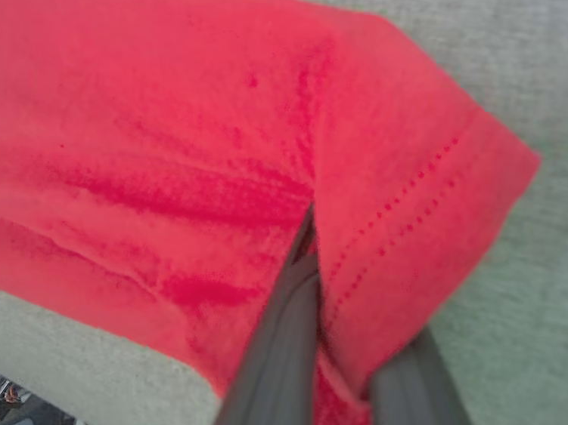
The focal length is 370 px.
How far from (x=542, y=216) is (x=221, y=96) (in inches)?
3.65

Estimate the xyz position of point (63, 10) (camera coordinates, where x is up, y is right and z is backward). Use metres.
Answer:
(0.066, -0.072, -0.124)

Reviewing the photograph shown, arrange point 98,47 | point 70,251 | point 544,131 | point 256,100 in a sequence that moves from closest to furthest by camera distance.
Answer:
point 544,131, point 256,100, point 98,47, point 70,251

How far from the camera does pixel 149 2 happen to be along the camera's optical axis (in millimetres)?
109

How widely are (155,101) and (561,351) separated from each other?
0.14m

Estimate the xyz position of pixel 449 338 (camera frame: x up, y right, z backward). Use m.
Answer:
(-0.035, 0.046, -0.100)

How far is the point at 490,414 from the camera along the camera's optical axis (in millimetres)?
100

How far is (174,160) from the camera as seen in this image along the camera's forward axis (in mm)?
121

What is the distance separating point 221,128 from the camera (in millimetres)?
110

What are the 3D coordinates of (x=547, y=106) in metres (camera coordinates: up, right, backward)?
(0.026, 0.065, -0.081)

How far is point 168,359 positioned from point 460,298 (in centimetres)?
10.4

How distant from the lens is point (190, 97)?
0.367 ft

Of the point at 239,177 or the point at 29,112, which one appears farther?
the point at 29,112

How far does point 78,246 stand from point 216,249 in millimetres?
55

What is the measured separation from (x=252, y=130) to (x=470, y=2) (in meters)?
0.07

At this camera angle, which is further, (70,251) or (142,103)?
(70,251)

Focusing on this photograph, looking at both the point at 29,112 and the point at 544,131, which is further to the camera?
the point at 29,112

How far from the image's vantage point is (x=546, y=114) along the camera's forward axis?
8.1 cm

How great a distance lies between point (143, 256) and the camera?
0.13 m

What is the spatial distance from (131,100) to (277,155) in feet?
0.18

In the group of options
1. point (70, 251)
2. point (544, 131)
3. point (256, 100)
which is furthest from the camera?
point (70, 251)

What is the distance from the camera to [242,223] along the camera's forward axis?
114mm

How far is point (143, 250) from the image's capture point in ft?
0.43
